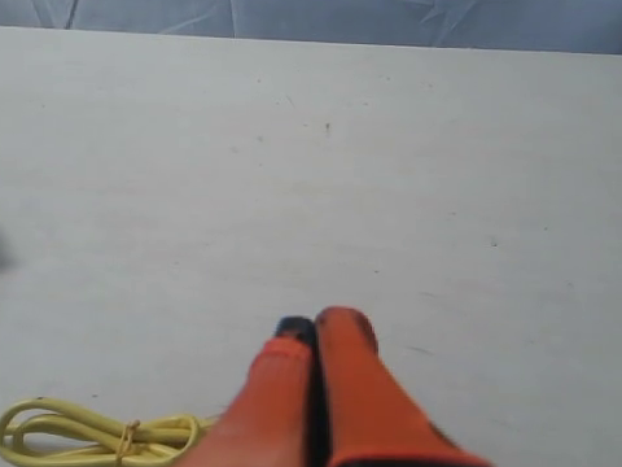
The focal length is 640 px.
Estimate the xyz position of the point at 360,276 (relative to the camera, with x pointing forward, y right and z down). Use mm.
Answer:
(391, 30, 26)

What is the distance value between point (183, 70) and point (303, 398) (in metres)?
0.57

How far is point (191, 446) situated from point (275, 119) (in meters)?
0.32

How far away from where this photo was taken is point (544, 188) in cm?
46.0

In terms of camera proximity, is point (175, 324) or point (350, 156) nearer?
point (175, 324)

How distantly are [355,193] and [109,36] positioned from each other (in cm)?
38.5

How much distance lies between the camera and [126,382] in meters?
0.33

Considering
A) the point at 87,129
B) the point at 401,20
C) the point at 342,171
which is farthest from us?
the point at 401,20

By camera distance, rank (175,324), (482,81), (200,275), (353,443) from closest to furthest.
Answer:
1. (353,443)
2. (175,324)
3. (200,275)
4. (482,81)

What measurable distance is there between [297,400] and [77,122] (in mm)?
507

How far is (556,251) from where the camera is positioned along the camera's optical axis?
40.8cm

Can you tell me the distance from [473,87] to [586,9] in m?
0.26

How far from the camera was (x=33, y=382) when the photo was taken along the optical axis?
334mm

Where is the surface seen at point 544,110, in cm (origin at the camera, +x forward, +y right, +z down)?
(54.8, 20.2, -10.6)

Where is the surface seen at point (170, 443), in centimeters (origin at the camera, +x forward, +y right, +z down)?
(29.3, -6.3, 9.3)

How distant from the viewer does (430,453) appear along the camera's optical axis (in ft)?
0.24

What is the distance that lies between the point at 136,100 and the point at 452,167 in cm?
28.9

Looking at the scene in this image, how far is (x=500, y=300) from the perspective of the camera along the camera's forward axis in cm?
37.5

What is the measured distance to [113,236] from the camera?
42.3cm

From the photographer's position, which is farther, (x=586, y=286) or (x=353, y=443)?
(x=586, y=286)

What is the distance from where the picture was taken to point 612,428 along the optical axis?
12.22 inches

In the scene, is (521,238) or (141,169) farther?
(141,169)

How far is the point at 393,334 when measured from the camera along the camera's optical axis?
356mm
